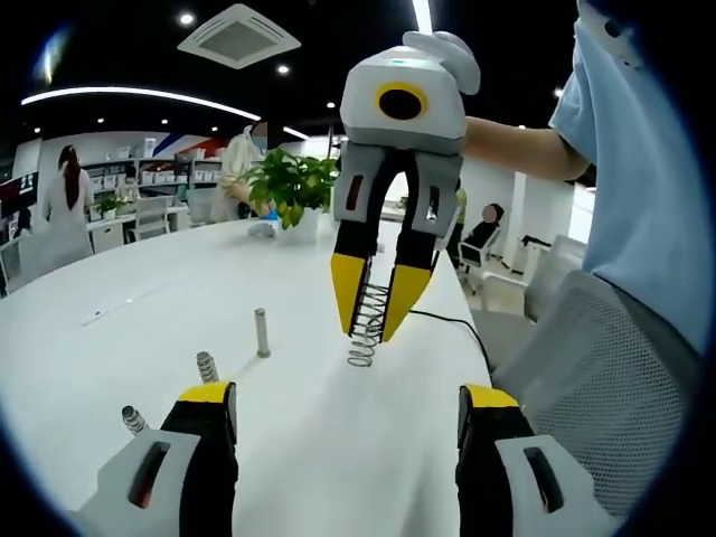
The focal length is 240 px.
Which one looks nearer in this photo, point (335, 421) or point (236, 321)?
point (335, 421)

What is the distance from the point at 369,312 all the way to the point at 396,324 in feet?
0.064

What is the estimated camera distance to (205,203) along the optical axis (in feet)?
6.633

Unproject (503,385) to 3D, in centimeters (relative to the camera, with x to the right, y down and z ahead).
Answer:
(18.0, 12.7, 21.7)

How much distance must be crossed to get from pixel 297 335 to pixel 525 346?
28.5 centimetres

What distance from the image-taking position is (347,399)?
0.203m

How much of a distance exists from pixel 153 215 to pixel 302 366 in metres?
3.051

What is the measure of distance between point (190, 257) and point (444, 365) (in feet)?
2.170

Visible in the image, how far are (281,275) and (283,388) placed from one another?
1.052 ft

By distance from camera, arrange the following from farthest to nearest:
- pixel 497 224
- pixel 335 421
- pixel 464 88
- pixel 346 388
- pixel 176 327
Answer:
pixel 497 224
pixel 176 327
pixel 346 388
pixel 335 421
pixel 464 88

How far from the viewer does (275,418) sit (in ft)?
0.556

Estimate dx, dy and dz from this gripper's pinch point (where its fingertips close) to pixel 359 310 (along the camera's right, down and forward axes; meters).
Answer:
(0.001, -0.039, 0.025)

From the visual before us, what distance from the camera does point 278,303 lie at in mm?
372

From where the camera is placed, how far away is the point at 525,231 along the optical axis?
341.2 cm

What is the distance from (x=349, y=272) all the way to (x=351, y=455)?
14.0 centimetres

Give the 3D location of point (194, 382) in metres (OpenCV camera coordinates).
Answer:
(-0.161, 0.106, 0.185)

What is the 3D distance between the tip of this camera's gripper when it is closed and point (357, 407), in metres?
0.100

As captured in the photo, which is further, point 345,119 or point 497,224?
point 497,224

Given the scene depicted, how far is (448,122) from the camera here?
0.105 meters

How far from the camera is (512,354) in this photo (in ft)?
0.738

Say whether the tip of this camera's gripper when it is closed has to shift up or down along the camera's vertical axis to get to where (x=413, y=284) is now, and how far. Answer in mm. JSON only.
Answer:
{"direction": "up", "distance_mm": 55}

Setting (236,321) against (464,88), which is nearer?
(464,88)

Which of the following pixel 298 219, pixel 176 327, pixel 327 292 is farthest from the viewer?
pixel 298 219

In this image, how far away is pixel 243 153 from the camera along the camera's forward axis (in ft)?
3.965

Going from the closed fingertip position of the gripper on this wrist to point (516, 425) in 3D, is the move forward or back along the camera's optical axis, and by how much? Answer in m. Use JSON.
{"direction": "back", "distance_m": 0.057}

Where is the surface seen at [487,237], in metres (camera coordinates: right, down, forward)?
(1.543, -0.463, 2.359)

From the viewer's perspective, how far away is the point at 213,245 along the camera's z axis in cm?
69.9
